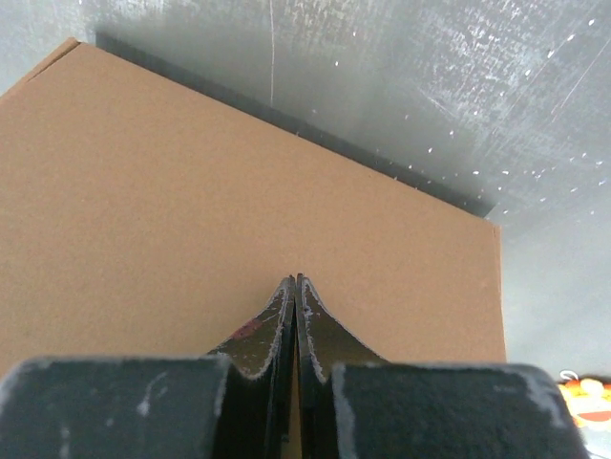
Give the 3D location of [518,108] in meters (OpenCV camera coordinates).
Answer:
(0.108, -0.063, 0.188)

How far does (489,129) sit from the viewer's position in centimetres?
19.8

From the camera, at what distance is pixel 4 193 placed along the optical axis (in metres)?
0.14

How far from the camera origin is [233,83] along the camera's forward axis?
0.687 feet

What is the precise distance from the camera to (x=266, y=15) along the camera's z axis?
18.1 cm

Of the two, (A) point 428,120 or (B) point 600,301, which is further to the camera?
(B) point 600,301

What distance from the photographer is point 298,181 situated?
0.19 m

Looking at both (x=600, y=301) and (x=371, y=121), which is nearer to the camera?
(x=371, y=121)

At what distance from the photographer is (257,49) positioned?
193mm

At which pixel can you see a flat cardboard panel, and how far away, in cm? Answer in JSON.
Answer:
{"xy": [240, 191], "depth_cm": 17.9}

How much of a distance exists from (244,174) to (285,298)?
0.09 meters

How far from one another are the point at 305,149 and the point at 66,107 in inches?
4.61

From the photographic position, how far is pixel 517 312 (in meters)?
0.30

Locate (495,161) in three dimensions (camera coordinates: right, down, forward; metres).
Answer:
(0.108, -0.040, 0.210)

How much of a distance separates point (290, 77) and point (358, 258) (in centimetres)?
10.3

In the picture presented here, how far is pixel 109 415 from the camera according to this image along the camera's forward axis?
0.099 feet

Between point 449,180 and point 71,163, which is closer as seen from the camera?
point 71,163

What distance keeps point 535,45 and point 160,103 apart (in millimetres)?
180
